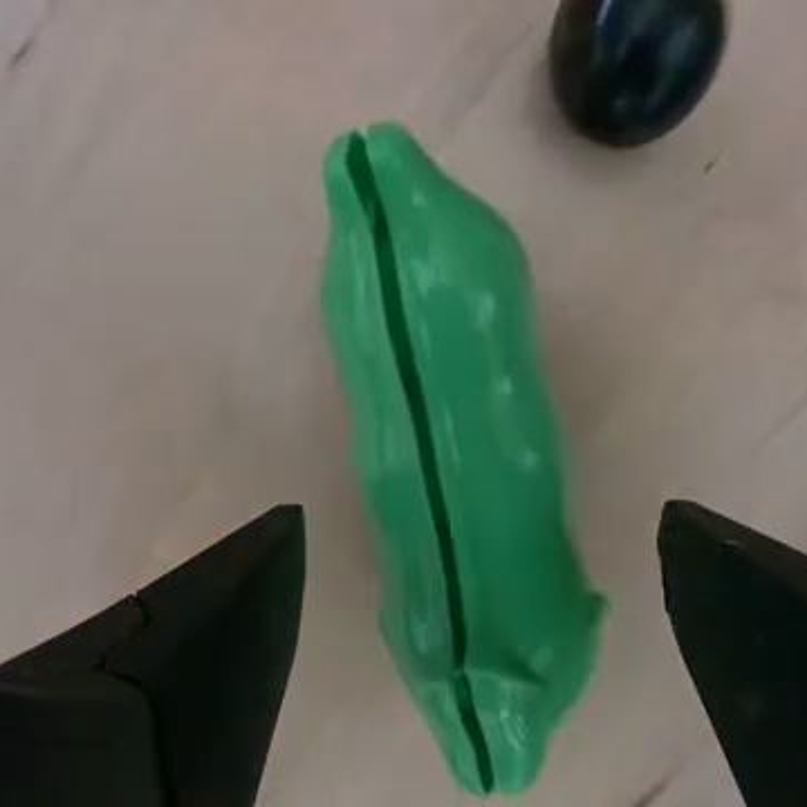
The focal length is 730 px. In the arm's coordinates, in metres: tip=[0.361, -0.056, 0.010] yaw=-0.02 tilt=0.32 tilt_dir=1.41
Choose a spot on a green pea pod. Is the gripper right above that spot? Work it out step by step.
Green pea pod: pixel (494, 606)
Spot straight below the gripper: (465, 537)
Gap right in the image ~ 0.002 m
Gap up in the image ~ -0.006 m
Image right, in the arm's axes = (cos(yaw), sin(yaw)) = (cos(-0.02), sin(-0.02)) = (1.000, -0.020)
Image up, in the arm's axes = (-sin(yaw), cos(yaw)) = (0.020, 1.000)
Move = gap right * image right + gap up * image up = 0.002 * (1.000, -0.020) + (-0.006) * (0.020, 1.000) = (0.002, -0.006) m
New position = tip + move = (0.361, -0.056) + (0.002, -0.006) = (0.363, -0.062) m
Distance to move = sqrt(0.002**2 + (-0.006)**2) = 0.006 m
Lined up (within 0.02 m)? 0.006 < 0.02, so yes
